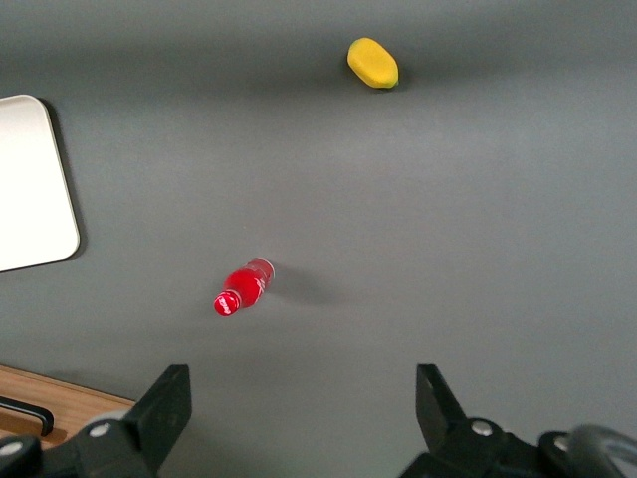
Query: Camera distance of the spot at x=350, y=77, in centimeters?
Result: Looks like 57.7 centimeters.
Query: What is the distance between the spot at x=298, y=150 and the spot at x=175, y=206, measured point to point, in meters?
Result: It comes to 0.210 meters.
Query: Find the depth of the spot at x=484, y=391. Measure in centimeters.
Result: The spot at x=484, y=391 sits about 65.7 centimeters away.
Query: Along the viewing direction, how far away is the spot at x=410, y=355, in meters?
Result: I'd estimate 0.643 meters.
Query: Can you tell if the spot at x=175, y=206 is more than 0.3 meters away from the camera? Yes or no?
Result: Yes.
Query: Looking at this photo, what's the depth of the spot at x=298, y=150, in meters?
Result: Close to 0.596 meters.
